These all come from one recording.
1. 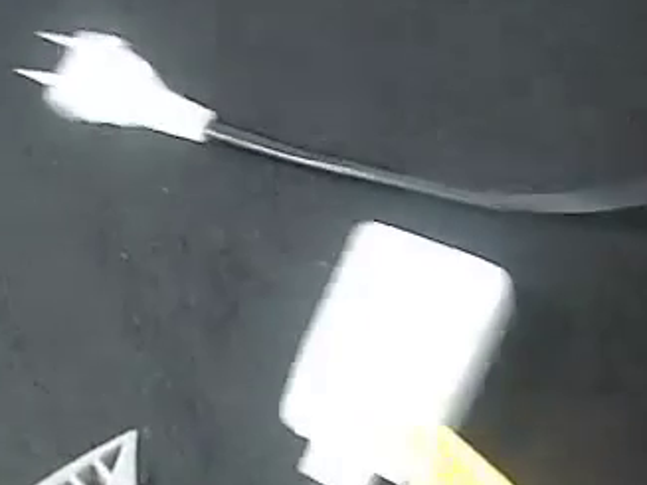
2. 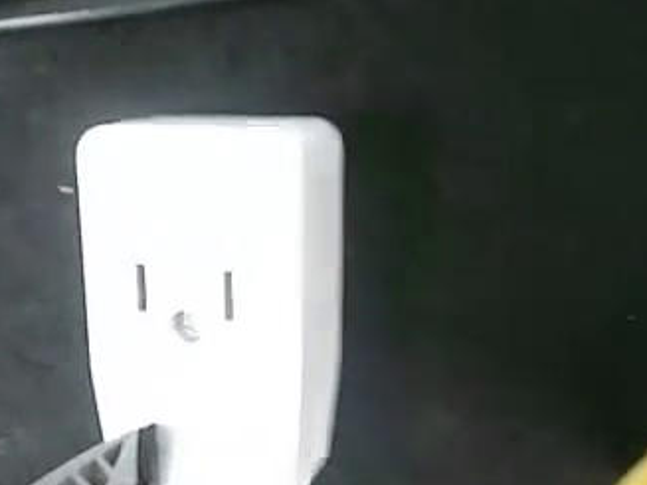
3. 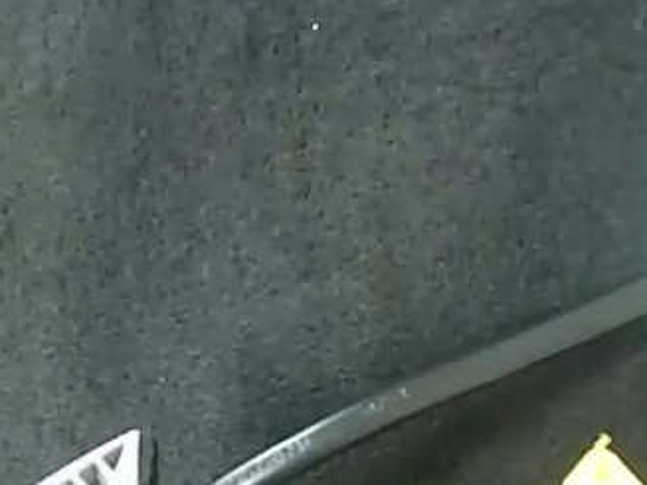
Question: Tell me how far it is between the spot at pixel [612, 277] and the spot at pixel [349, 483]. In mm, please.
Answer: About 45mm

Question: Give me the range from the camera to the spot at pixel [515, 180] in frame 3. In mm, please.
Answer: About 131mm

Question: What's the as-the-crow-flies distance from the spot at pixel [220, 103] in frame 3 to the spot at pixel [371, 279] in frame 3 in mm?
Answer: About 35mm

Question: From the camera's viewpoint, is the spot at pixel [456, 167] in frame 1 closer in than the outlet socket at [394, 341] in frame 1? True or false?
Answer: False

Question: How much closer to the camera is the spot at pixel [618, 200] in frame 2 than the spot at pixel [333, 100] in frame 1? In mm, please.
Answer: 113mm

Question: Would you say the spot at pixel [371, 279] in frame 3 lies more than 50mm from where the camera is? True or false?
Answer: True

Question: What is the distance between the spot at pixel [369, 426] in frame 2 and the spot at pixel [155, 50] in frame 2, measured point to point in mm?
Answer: About 61mm

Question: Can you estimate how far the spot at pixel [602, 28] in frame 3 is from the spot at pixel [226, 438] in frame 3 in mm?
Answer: About 77mm

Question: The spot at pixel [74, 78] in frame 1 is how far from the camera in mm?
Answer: About 258mm

